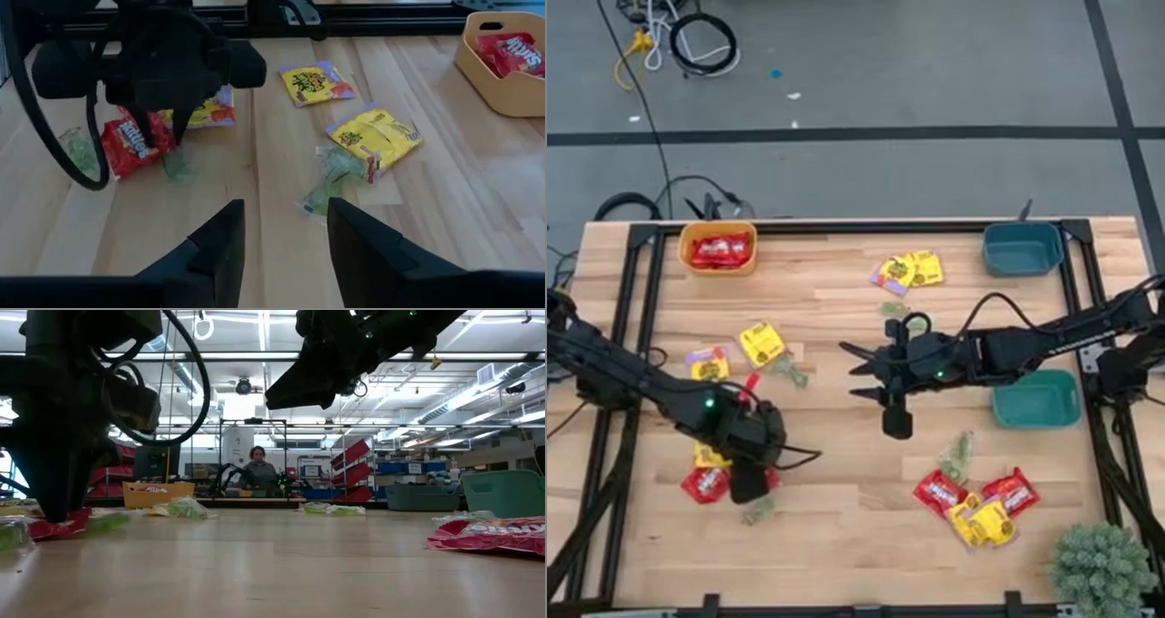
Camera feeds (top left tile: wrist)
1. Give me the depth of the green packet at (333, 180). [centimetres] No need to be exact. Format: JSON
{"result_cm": 28}
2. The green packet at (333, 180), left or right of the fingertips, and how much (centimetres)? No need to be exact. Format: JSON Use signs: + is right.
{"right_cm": 6}
